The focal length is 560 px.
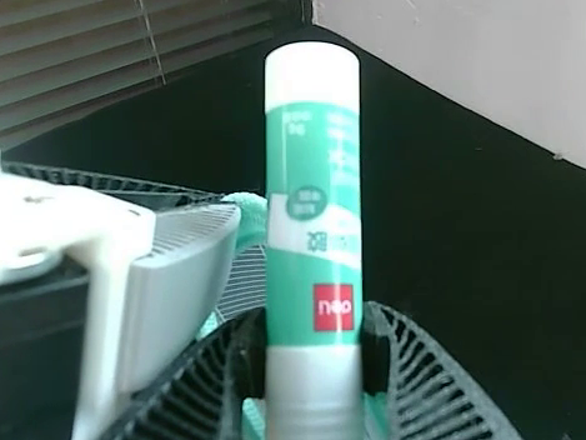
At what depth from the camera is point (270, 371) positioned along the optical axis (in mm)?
125

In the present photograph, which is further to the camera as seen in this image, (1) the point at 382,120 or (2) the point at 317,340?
(1) the point at 382,120

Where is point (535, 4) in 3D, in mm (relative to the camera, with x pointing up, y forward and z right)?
(199, 510, 223)

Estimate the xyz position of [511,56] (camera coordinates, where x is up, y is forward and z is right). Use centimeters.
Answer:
(16.6, 56.2, 22.2)

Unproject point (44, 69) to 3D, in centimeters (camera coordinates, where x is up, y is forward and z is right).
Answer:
(15.9, 63.5, -26.2)

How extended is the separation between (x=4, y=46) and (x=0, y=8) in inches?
1.55

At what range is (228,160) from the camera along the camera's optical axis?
1.918ft

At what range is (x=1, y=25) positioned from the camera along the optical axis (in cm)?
59.1

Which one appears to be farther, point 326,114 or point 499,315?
point 499,315

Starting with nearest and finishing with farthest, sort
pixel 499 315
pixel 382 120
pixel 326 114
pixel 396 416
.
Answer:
1. pixel 396 416
2. pixel 326 114
3. pixel 499 315
4. pixel 382 120

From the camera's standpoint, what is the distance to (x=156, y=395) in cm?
10.6

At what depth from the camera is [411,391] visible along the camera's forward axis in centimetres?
10.1

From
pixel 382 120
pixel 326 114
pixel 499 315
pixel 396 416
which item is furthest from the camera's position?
pixel 382 120

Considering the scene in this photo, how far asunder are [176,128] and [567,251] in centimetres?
41.3

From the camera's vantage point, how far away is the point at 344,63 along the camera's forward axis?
13.6cm

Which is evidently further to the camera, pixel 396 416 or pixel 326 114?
pixel 326 114

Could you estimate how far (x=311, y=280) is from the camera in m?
0.124

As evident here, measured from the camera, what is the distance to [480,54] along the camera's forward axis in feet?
1.958

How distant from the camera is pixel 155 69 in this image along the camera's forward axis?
708 mm

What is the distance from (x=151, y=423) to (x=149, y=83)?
0.666m

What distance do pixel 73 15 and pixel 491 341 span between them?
21.00 inches
